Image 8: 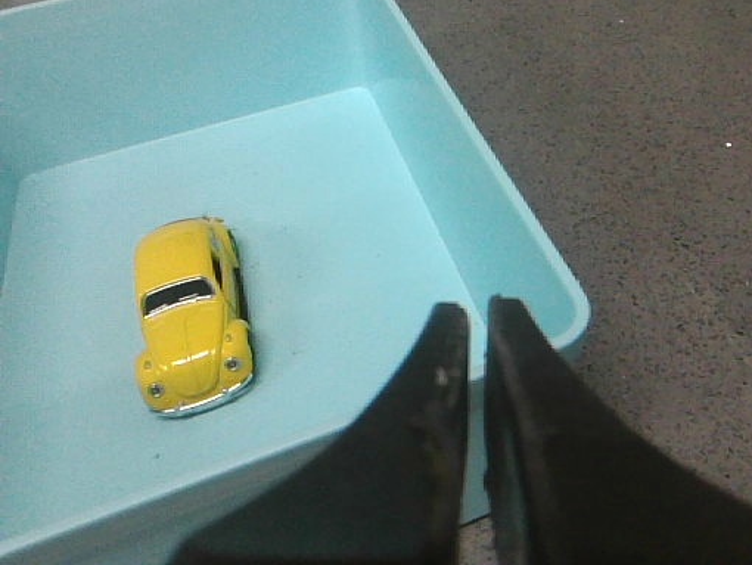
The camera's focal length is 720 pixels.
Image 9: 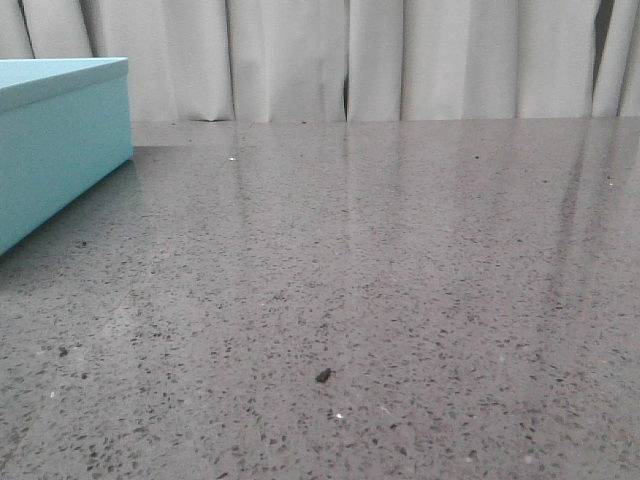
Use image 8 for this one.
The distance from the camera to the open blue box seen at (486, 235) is 0.289 m.
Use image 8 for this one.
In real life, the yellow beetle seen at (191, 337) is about 0.089 m long.
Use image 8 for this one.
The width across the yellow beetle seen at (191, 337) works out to 0.047 m.
